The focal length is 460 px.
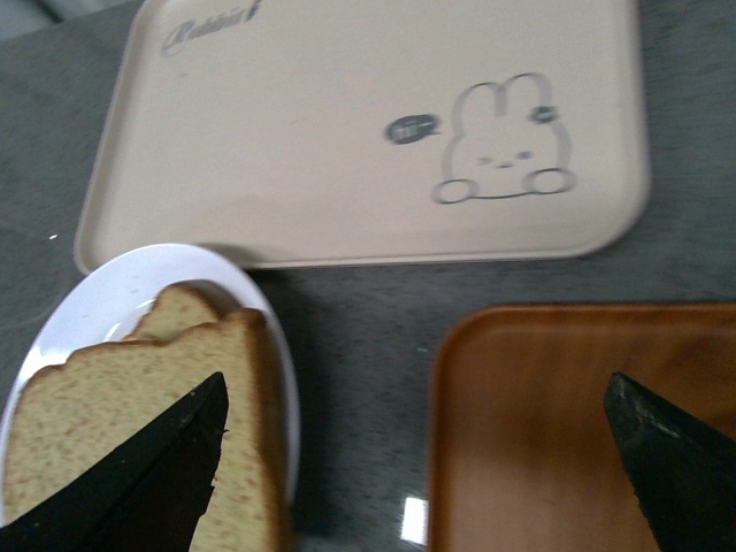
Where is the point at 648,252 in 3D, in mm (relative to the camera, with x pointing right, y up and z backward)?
(120, 12, -195)

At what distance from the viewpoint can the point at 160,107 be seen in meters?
0.38

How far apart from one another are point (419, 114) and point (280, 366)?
0.16 metres

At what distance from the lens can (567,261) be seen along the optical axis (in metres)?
0.21

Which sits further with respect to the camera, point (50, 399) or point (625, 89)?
point (50, 399)

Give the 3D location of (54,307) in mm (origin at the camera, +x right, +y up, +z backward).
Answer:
(-247, -21, -356)

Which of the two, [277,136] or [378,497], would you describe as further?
[277,136]

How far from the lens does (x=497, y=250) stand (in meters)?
0.22

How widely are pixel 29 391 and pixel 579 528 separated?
29.1 centimetres

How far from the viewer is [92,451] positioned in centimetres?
23.0

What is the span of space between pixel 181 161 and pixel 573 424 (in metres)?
0.31

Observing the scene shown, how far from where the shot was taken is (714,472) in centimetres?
7.1

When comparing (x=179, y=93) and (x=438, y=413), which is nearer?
(x=438, y=413)

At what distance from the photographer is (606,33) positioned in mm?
225

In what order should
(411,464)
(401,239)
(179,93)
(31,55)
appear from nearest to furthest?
1. (411,464)
2. (401,239)
3. (179,93)
4. (31,55)

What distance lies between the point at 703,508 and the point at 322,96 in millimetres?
289

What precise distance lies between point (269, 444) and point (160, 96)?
0.32m

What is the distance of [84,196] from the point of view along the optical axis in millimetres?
381

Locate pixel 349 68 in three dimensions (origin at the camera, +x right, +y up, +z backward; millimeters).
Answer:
(-13, 138, -296)

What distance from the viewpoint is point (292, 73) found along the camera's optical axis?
31.8 centimetres

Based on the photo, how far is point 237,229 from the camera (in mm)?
299

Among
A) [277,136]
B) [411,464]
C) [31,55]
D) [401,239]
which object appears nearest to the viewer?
[411,464]

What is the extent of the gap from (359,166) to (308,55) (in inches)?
4.13
